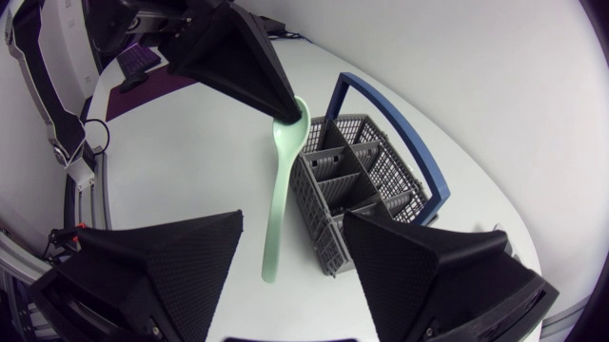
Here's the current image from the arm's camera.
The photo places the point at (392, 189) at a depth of 0.332 m.
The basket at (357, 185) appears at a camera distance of 0.303 m.
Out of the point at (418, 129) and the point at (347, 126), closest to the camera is the point at (347, 126).
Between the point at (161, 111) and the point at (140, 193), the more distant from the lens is the point at (161, 111).
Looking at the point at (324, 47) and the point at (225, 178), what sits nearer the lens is the point at (225, 178).
